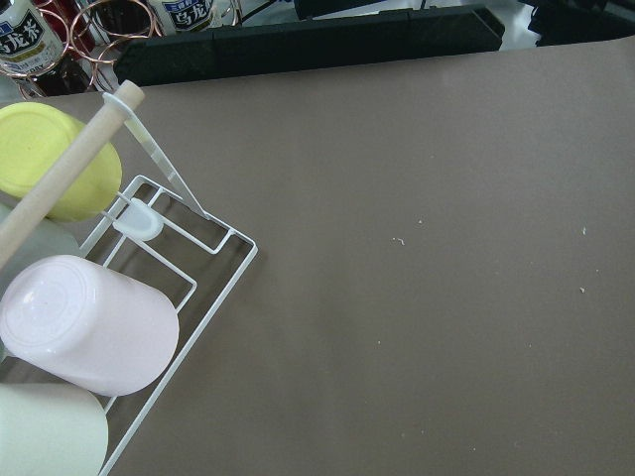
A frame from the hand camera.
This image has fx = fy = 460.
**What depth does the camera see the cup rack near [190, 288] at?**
40.1 centimetres.

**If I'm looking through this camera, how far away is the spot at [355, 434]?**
36.3 centimetres.

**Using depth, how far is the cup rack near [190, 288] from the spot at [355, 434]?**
18.4 centimetres.

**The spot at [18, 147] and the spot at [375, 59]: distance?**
33.8 centimetres.

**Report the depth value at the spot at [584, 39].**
52.8 centimetres.

